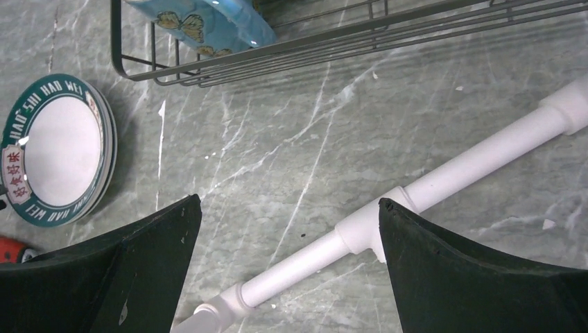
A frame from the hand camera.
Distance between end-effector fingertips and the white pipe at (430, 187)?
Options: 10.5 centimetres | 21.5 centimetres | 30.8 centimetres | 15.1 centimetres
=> 15.1 centimetres
